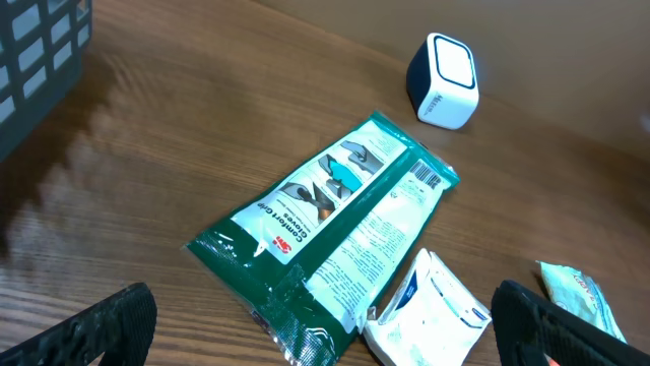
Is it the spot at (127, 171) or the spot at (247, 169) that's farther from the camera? the spot at (247, 169)
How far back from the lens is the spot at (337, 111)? 43.6 cm
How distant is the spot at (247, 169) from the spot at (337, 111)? 17.0 cm
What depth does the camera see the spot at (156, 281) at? 22.7 cm
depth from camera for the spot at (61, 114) 27.9 cm
